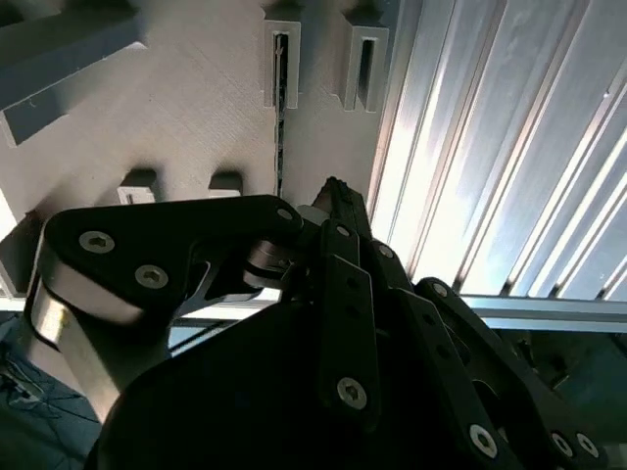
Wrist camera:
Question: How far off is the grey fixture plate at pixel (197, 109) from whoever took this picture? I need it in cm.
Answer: approximately 19.4 cm

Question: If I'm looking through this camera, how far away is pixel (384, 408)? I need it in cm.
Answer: approximately 7.4 cm

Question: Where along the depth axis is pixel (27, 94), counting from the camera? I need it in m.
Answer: approximately 0.101 m

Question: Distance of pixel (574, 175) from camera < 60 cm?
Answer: yes

